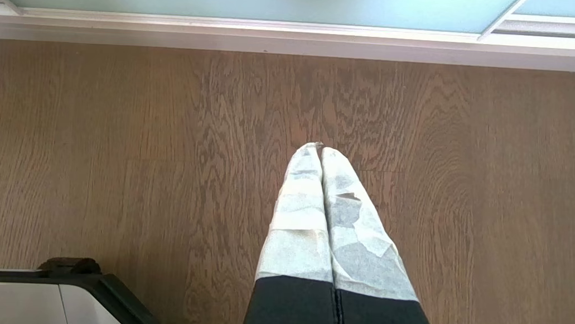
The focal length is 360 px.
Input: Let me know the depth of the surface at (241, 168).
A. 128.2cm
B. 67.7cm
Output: B
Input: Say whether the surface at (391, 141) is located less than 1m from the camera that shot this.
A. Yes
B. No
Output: A
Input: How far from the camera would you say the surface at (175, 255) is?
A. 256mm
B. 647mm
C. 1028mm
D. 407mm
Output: B
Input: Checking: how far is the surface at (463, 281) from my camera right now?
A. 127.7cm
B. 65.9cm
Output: B
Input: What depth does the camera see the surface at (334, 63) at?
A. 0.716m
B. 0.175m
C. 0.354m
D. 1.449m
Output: A
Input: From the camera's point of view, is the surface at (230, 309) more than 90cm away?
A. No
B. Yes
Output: A
